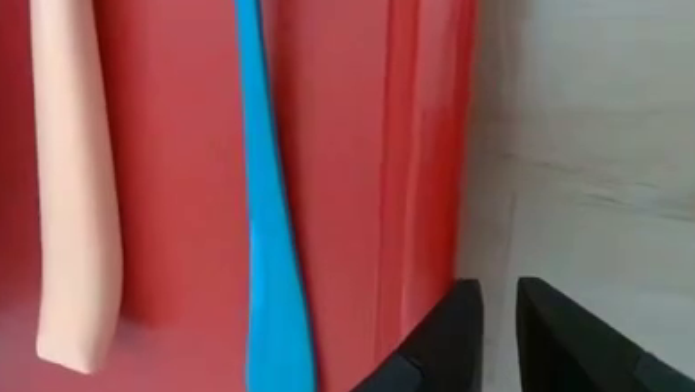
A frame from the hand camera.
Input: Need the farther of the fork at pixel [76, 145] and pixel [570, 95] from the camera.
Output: the fork at pixel [76, 145]
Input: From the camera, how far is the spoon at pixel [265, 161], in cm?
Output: 12.5 cm
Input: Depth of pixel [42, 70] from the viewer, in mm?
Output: 139 mm
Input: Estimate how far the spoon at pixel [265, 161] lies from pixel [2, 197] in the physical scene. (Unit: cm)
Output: 8.8 cm
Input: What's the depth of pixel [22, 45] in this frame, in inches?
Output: 6.0 in
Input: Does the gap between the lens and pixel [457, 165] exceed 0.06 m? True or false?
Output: true
